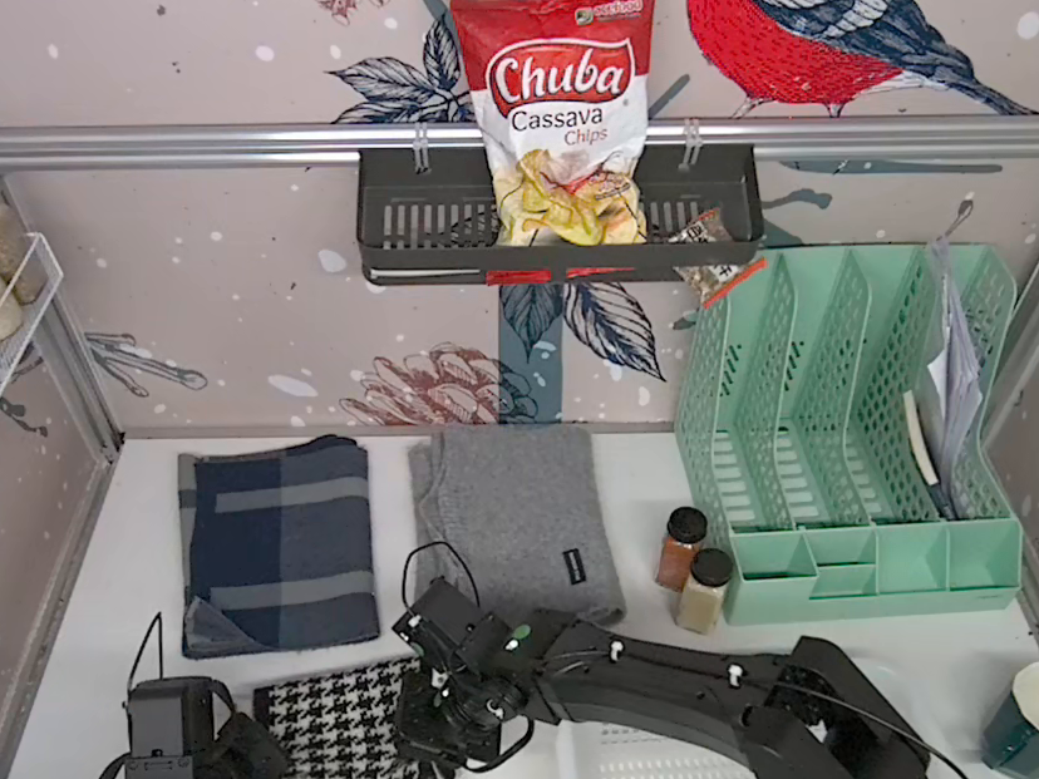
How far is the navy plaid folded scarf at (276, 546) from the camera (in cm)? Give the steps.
Endpoints: (179, 553), (372, 540)
Actual size ≈ 22.9 cm
Apparent size = √((372 - 179)² + (553 - 540)²) = 193 px
Focal length ≈ 910 px
Depth = focal length · actual size / apparent size = 910 · 22.9 / 193 = 108.0 cm
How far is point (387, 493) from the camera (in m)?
1.166
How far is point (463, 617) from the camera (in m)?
0.750
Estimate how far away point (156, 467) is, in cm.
122.7
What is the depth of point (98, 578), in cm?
108.7
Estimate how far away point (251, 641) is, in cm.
100.9
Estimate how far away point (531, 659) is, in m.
0.682
